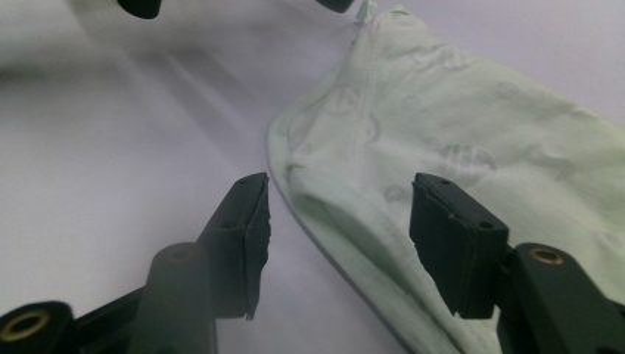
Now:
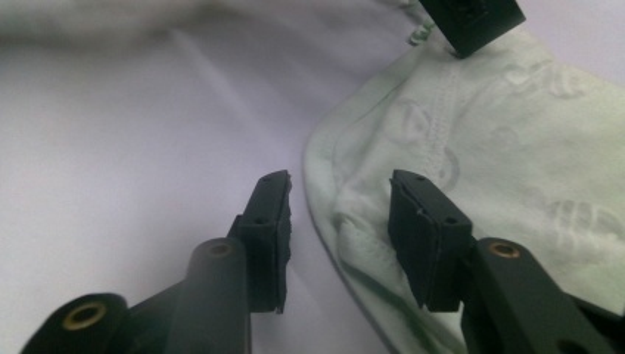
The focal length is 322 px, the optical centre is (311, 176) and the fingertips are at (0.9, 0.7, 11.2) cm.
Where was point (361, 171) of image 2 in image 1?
[307, 138]
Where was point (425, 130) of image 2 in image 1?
[354, 103]
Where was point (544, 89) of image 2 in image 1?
[440, 64]
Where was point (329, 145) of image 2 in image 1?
[284, 125]
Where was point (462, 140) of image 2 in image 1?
[382, 108]
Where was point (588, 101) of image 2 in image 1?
[471, 71]
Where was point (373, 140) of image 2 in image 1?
[316, 116]
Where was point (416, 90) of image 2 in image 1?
[348, 75]
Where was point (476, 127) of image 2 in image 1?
[392, 97]
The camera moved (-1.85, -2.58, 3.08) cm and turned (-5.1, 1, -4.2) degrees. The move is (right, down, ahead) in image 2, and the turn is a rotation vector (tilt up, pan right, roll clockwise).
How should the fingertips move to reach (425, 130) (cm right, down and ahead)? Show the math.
Same point in image 1: (354, 103)
Lens distortion: small
Corrected for the turn = (354, 103) rotated by (5.1, -1, 4.2) degrees = (356, 76)
Disparity in x = 356 − 425 = -69 px
Pixels from centre = 356 − 311 = 45 px
Depth = (focal length × move right − pixels from centre × move ahead) ÷ disparity = (322 × (-1.85) − 45 × 3.08) ÷ (-69) = (-595.7 − 138.6) ÷ (-69) = -734.3 ÷ (-69) = 10.6 cm
Right of the camera = (x − centre x) × depth ÷ focal length = (425 − 311) × 10.6 ÷ 322 = 3.8 cm
Down from the camera = (y − centre y) × depth ÷ focal length = (130 − 176) × 10.6 ÷ 322 = -1.5 cm
From the fingertips = (right, down, depth) − fingertips = (3.8, -1.5, 10.6) − (0.9, 0.7, 11.2) = (2.9, -2.2, -0.6) cm
Would the fingertips close on that exact spot? no
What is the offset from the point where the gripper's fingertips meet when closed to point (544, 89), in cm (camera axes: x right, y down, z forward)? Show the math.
Same point in image 1: (440, 64)
Lens distortion: small
Corrected for the turn = (440, 64) rotated by (5.1, -1, 4.2) degrees = (447, 42)
Disparity in x = 447 − 544 = -97 px
Pixels from centre = 447 − 311 = 136 px
Depth = (focal length × move right − pixels from centre × move ahead) ÷ disparity = (322 × (-1.85) − 136 × 3.08) ÷ (-97) = (-595.7 − 418.88) ÷ (-97) = -1014.58 ÷ (-97) = 10.5 cm
Right of the camera = (x − centre x) × depth ÷ focal length = (544 − 311) × 10.5 ÷ 322 = 7.6 cm
Down from the camera = (y − centre y) × depth ÷ focal length = (89 − 176) × 10.5 ÷ 322 = -2.8 cm
From the fingertips = (right, down, depth) − fingertips = (7.6, -2.8, 10.5) − (0.9, 0.7, 11.2) = (6.7, -3.5, -0.7) cm
Would the fingertips close on that exact spot? no
